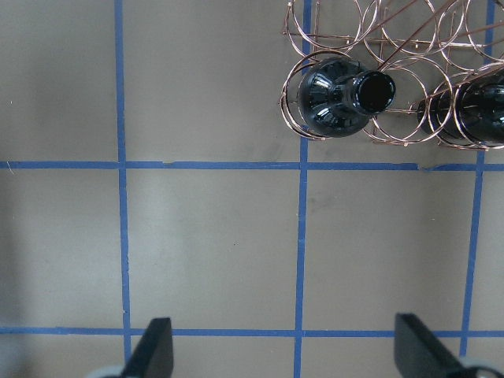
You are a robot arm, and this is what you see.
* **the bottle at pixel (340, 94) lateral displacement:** Right by 5.5 centimetres
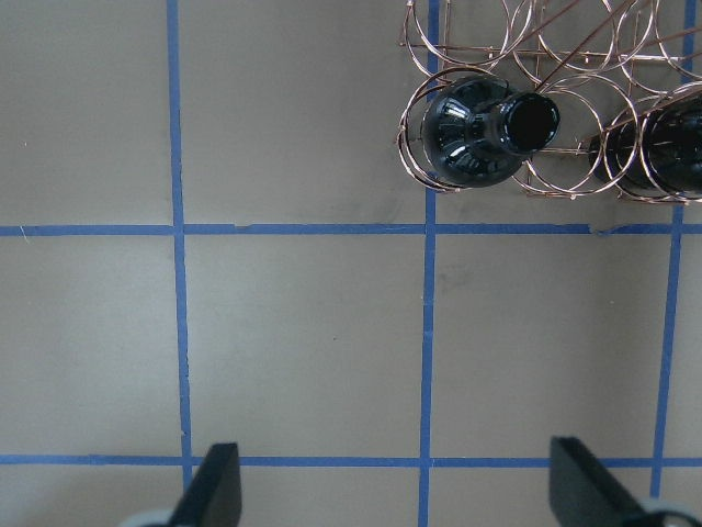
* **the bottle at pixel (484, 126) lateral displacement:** Right by 6.1 centimetres
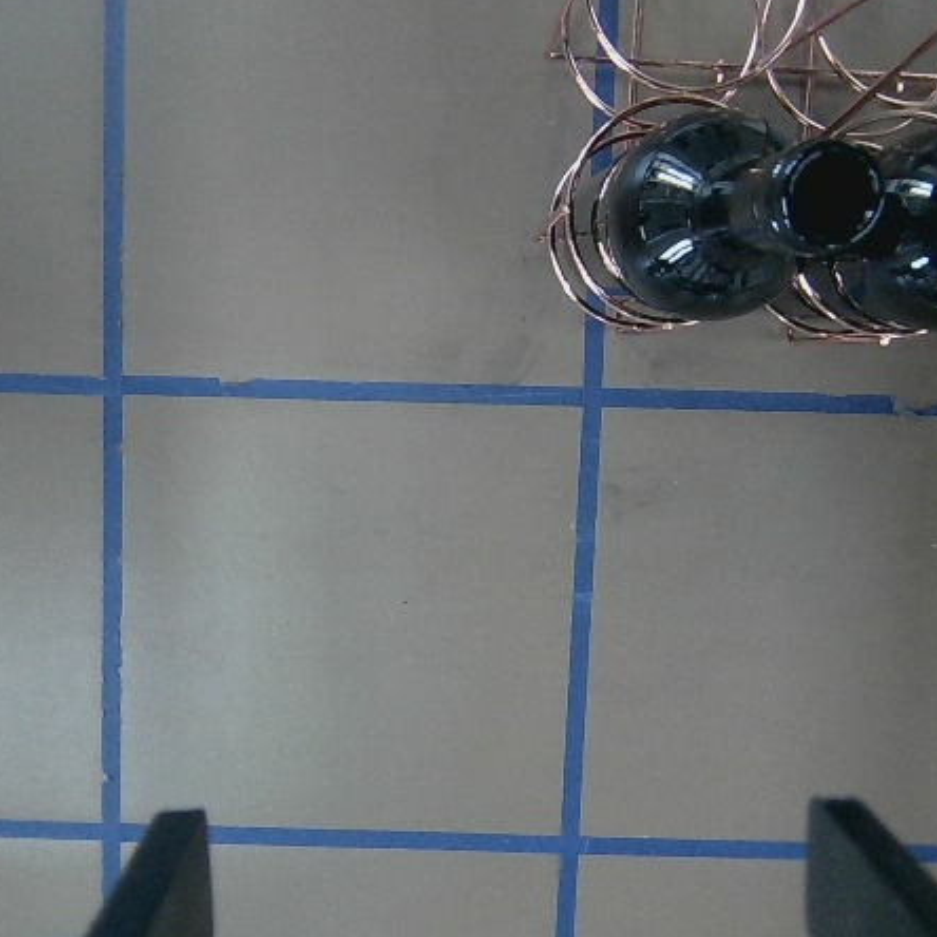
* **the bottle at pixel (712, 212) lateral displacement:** Right by 7.5 centimetres
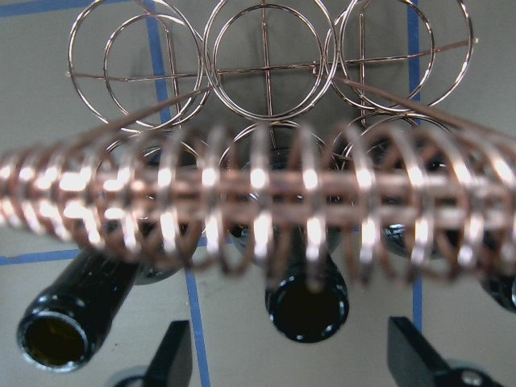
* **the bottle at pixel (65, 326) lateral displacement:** Left by 7.7 centimetres
